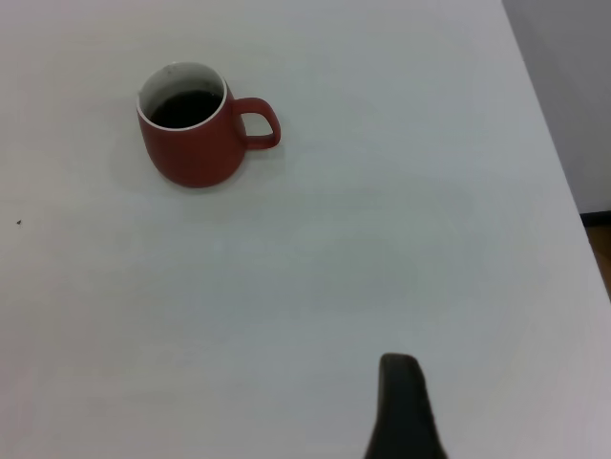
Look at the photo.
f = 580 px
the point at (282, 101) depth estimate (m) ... 0.604
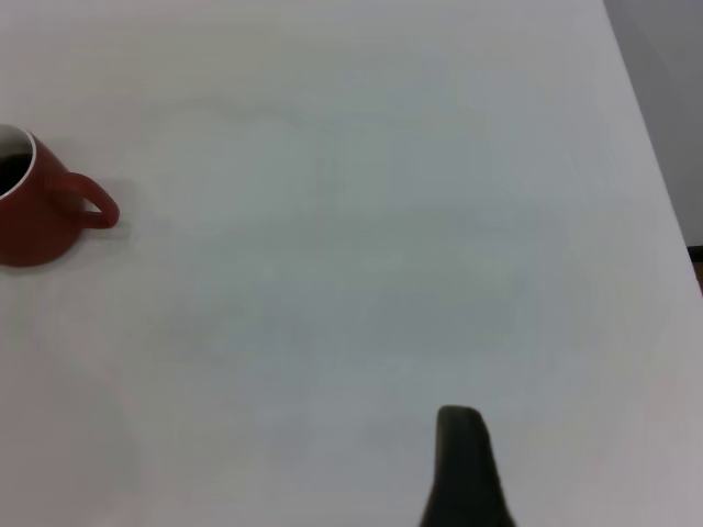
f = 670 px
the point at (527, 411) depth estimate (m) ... 0.475
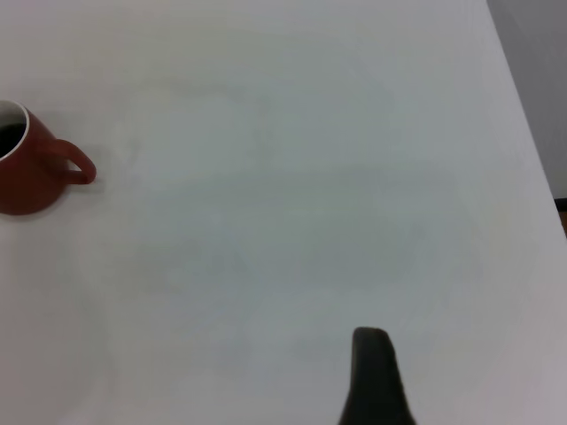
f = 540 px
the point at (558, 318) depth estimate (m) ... 0.478
